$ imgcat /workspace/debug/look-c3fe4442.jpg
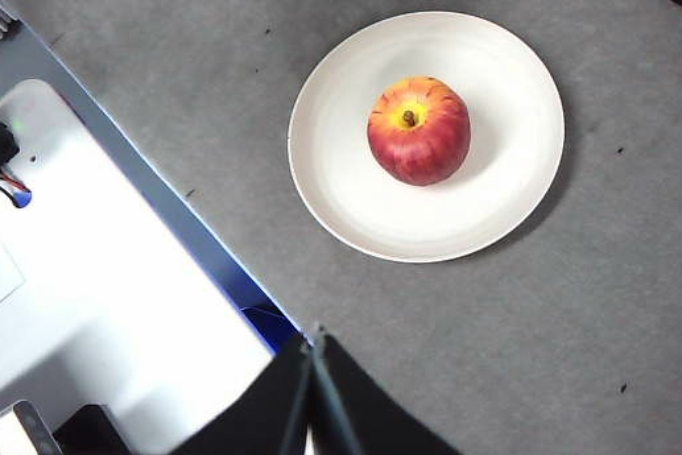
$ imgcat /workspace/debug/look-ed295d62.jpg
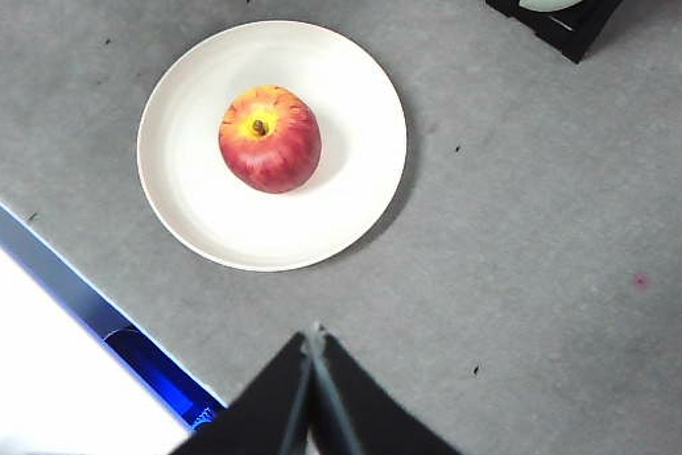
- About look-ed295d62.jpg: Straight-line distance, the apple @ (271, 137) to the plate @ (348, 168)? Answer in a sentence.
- From the apple @ (271, 137) to the plate @ (348, 168) it is 80 mm.
